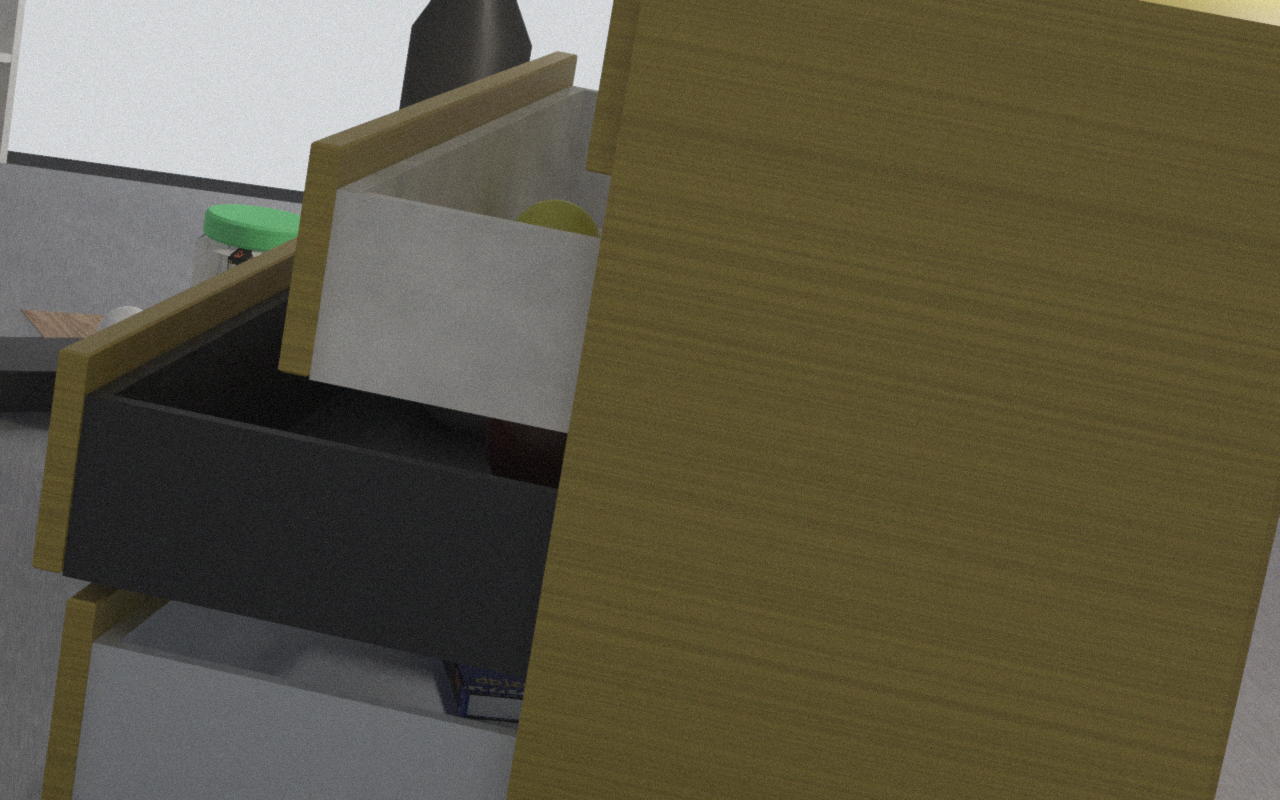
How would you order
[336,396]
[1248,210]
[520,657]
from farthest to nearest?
[336,396] > [520,657] > [1248,210]

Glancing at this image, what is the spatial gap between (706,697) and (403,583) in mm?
125

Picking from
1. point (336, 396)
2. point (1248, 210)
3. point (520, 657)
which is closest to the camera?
point (1248, 210)

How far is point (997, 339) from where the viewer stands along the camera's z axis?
1.017m

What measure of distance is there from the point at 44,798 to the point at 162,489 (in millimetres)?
138

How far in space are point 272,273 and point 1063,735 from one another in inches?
18.35

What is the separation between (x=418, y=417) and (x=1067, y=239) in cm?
51.3

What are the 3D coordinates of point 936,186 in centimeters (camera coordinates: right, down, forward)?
(10.6, -7.6, 101.0)

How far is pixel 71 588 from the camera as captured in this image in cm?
142.0

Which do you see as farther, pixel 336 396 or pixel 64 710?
pixel 336 396

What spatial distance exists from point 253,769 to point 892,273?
1.054 feet

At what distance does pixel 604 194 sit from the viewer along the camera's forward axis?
4.911 feet

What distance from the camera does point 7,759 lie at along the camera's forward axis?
1.190 m

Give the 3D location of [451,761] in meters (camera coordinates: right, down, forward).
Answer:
(-0.073, 0.140, 1.096)

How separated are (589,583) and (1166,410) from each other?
0.222 metres

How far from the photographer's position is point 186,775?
1.116 metres

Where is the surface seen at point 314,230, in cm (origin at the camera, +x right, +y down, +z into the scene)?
(-12.2, -6.3, 106.2)

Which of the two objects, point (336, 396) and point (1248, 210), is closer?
point (1248, 210)

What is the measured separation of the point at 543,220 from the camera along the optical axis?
128.5 cm

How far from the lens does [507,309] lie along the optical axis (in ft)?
3.467

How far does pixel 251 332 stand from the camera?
1275 millimetres

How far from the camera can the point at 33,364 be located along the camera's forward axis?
173.7 cm

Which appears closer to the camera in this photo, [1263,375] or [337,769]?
[1263,375]
